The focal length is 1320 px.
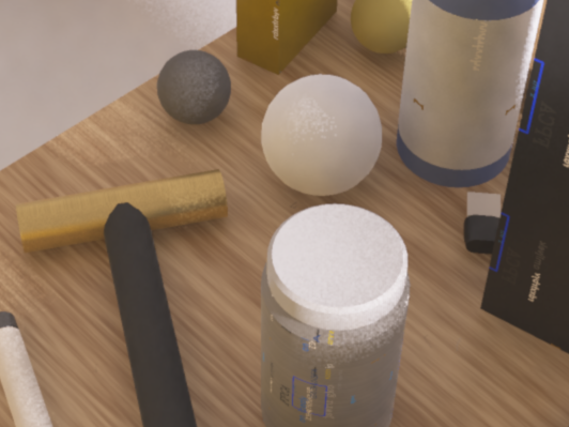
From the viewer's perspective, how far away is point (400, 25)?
0.78m

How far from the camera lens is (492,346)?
2.195 ft

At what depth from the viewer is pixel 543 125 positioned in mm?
571

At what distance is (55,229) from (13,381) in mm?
92

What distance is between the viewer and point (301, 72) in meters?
0.80

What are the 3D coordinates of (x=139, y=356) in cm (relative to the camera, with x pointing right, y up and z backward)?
(-7.0, -6.9, -63.4)

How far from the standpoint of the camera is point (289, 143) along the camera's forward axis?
69.1 cm

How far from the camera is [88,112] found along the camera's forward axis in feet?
5.68

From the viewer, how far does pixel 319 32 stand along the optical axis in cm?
82.0

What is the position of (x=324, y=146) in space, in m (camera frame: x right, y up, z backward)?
(0.021, 0.035, -0.685)

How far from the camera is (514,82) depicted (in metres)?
0.69

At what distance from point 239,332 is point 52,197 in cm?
13.9

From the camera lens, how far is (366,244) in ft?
1.81

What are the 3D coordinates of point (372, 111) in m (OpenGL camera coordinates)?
(0.047, 0.054, -0.703)
